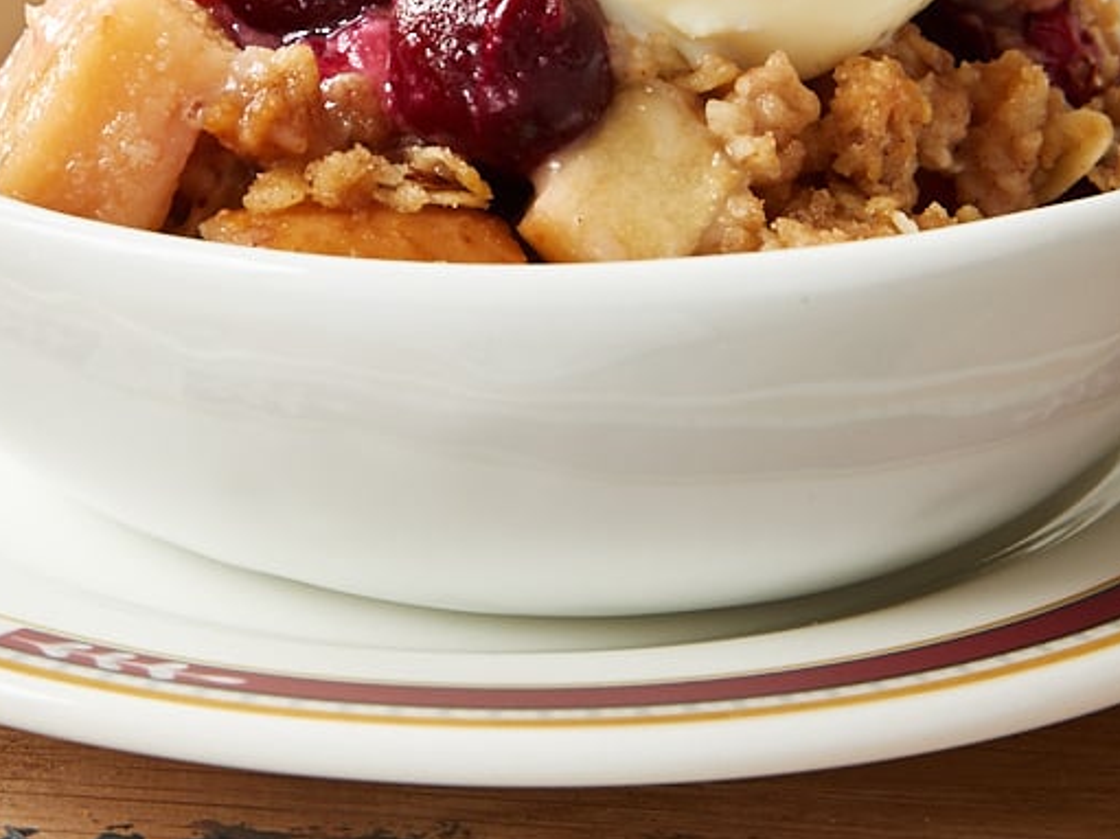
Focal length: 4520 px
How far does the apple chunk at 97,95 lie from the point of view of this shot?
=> 408 mm, roughly.
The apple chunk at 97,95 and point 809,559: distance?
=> Just about 76 mm.
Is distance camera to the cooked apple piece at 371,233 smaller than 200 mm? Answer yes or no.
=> No.
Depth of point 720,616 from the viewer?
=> Looks like 402 mm.
